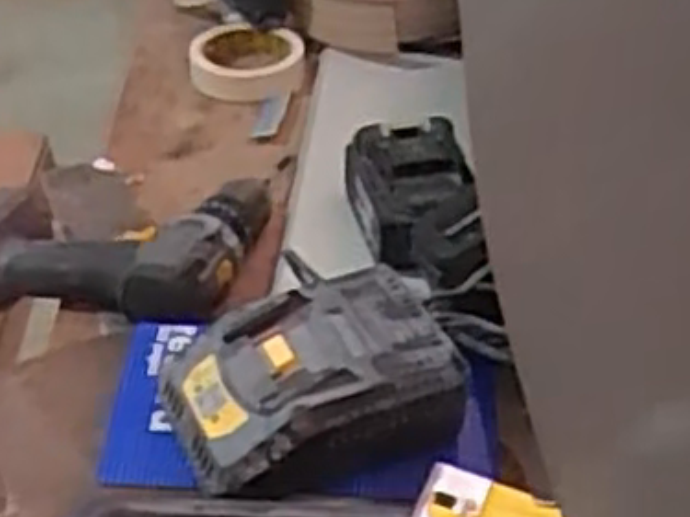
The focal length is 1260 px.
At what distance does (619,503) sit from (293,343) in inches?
7.80

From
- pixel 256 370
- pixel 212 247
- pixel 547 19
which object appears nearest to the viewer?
pixel 256 370

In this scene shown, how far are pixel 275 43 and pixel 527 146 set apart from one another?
9.30 inches

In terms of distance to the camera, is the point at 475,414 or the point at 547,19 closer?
the point at 475,414

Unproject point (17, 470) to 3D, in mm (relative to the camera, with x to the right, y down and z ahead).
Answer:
(-195, 126, 737)

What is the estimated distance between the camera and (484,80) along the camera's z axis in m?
1.08

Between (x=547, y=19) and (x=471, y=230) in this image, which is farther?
(x=547, y=19)

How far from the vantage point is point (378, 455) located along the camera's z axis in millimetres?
648

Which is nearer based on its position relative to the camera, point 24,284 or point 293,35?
point 24,284

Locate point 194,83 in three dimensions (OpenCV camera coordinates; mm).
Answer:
(-127, -145, 1069)

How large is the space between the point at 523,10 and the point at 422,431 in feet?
1.64

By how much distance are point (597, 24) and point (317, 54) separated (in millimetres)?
233

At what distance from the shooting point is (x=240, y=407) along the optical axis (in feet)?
2.10

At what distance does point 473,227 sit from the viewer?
0.76 metres

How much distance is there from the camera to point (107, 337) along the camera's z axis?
81.5cm

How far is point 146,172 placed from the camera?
1025 mm

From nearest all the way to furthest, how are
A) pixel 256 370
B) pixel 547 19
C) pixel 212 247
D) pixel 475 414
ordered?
pixel 256 370 < pixel 475 414 < pixel 212 247 < pixel 547 19

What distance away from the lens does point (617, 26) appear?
3.484 ft

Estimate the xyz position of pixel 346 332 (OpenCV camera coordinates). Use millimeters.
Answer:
(1, 39, 671)

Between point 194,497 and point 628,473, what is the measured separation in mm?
214

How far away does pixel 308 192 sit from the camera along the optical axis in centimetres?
89.7

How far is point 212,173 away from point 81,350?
27.2 centimetres

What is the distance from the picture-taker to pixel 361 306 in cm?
68.2
